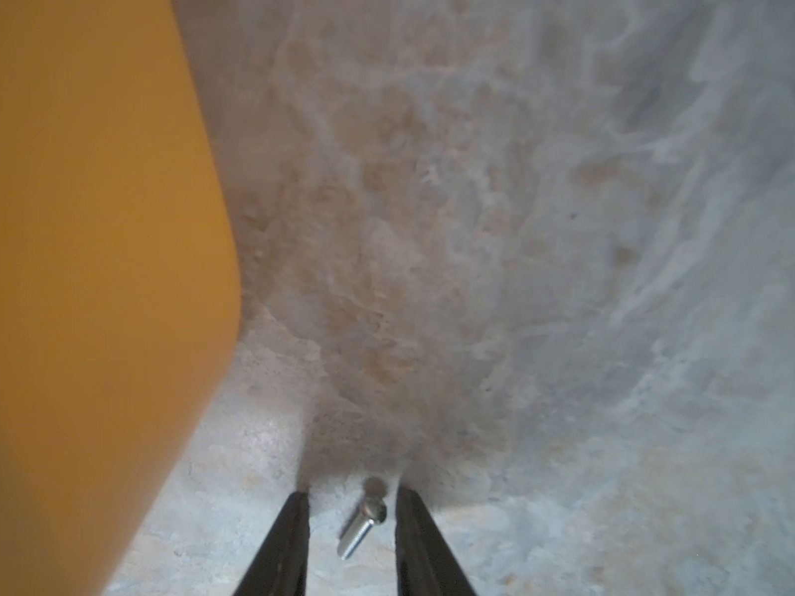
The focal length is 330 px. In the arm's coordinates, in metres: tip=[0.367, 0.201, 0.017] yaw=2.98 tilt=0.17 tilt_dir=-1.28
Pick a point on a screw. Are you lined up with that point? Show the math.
Screw: pixel (371, 514)
Going straight down, the gripper lands at: (354, 502)
Offset right in the image: about 0.006 m
Offset up in the image: about -0.003 m
Image right, in the arm's axes = (cos(yaw), sin(yaw)) = (cos(2.98), sin(2.98)) = (-0.987, 0.161)
Image up, in the arm's axes = (-sin(yaw), cos(yaw)) = (-0.161, -0.987)
Move = offset right * image right + offset up * image up = 0.006 * (-0.987, 0.161) + (-0.003) * (-0.161, -0.987) = (-0.005, 0.004) m
New position = tip + move = (0.367, 0.201) + (-0.005, 0.004) = (0.362, 0.205) m
Distance to move = sqrt((-0.005)^2 + 0.004^2) = 0.006 m
Lined up (within 0.02 m)? 0.006 < 0.02, so yes
